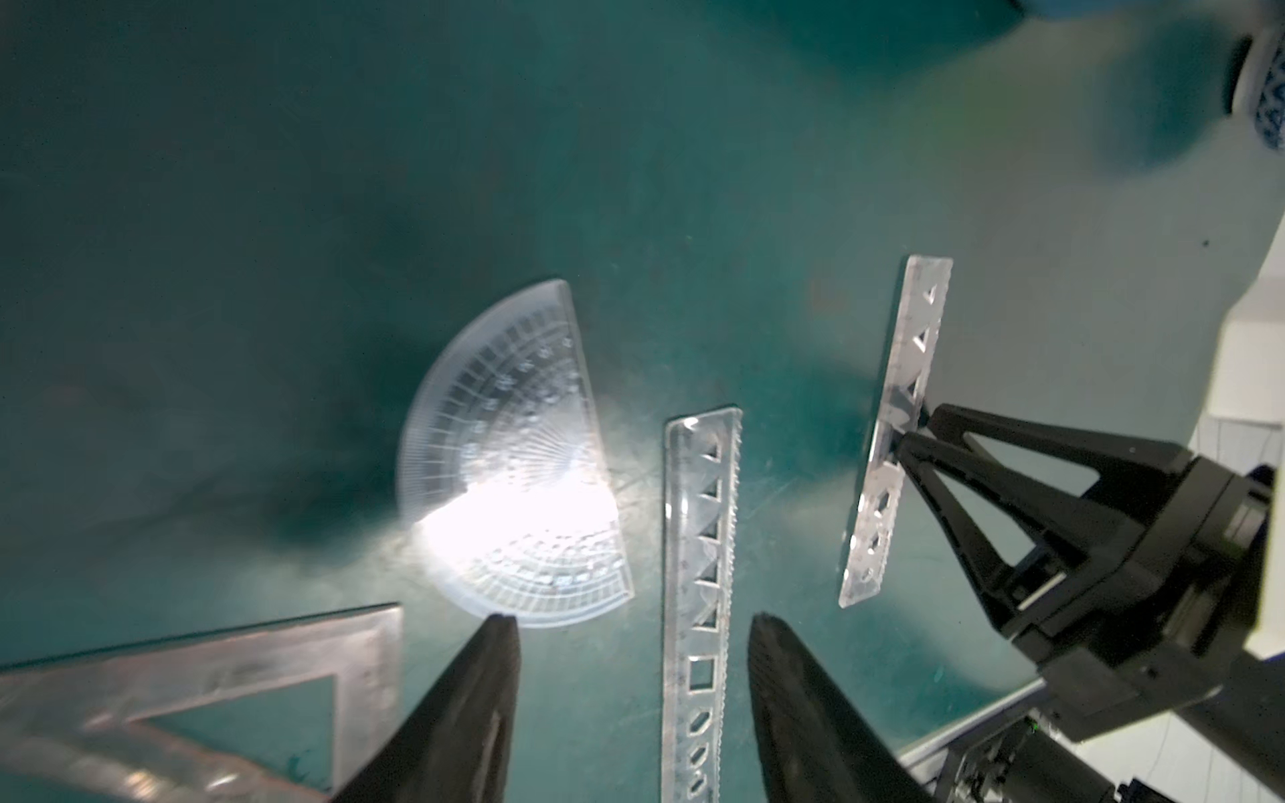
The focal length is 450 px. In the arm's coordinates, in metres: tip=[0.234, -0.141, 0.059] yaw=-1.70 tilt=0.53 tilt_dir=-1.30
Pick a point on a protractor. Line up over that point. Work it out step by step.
Protractor: at (515, 460)
Where the gripper would land: (558, 525)
Offset right in the image ≈ -0.011 m
Offset up in the image ≈ 0.023 m
Image right, in the arm's axes = (cos(yaw), sin(yaw)) = (cos(-1.70), sin(-1.70)) = (-0.129, -0.992)
Image up, in the arm's axes = (-sin(yaw), cos(yaw)) = (0.992, -0.129)
Move = offset right × image right + offset up × image up = -0.011 × (-0.129, -0.992) + 0.023 × (0.992, -0.129) = (0.024, 0.008) m
Goal = tip + move = (0.234, -0.141) + (0.024, 0.008) = (0.258, -0.133) m
Distance to move = √(0.024² + 0.008²) = 0.025 m
Lined up to begin with (within 0.02 m)? 0.025 ≥ 0.02, so no
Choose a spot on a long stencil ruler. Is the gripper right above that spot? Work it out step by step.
Long stencil ruler: at (702, 555)
Where the gripper would land: (558, 525)
Offset right in the image ≈ 0.055 m
Offset up in the image ≈ -0.027 m
Image right, in the arm's axes = (cos(yaw), sin(yaw)) = (cos(-1.70), sin(-1.70)) = (-0.129, -0.992)
Image up, in the arm's axes = (-sin(yaw), cos(yaw)) = (0.992, -0.129)
Move = offset right × image right + offset up × image up = 0.055 × (-0.129, -0.992) + (-0.027) × (0.992, -0.129) = (-0.034, -0.051) m
Goal = tip + move = (0.234, -0.141) + (-0.034, -0.051) = (0.200, -0.192) m
Distance to move = √((-0.034)² + (-0.051)²) = 0.061 m
Lined up (within 0.02 m)? 0.061 ≥ 0.02, so no
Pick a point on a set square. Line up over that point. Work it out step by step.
Set square: at (207, 669)
Where the gripper would land: (558, 525)
Offset right in the image ≈ -0.084 m
Offset up in the image ≈ -0.012 m
Image right, in the arm's axes = (cos(yaw), sin(yaw)) = (cos(-1.70), sin(-1.70)) = (-0.129, -0.992)
Image up, in the arm's axes = (-sin(yaw), cos(yaw)) = (0.992, -0.129)
Move = offset right × image right + offset up × image up = -0.084 × (-0.129, -0.992) + (-0.012) × (0.992, -0.129) = (-0.001, 0.085) m
Goal = tip + move = (0.234, -0.141) + (-0.001, 0.085) = (0.233, -0.056) m
Distance to move = √((-0.001)² + 0.085²) = 0.085 m
Lined up to begin with (within 0.02 m)? 0.085 ≥ 0.02, so no
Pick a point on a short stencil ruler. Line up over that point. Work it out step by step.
Short stencil ruler: at (911, 349)
Where the gripper would land: (558, 525)
Offset right in the image ≈ 0.166 m
Offset up in the image ≈ 0.037 m
Image right, in the arm's axes = (cos(yaw), sin(yaw)) = (cos(-1.70), sin(-1.70)) = (-0.129, -0.992)
Image up, in the arm's axes = (-sin(yaw), cos(yaw)) = (0.992, -0.129)
Move = offset right × image right + offset up × image up = 0.166 × (-0.129, -0.992) + 0.037 × (0.992, -0.129) = (0.015, -0.169) m
Goal = tip + move = (0.234, -0.141) + (0.015, -0.169) = (0.249, -0.310) m
Distance to move = √(0.015² + (-0.169)²) = 0.170 m
Lined up to begin with (within 0.02 m)? 0.170 ≥ 0.02, so no
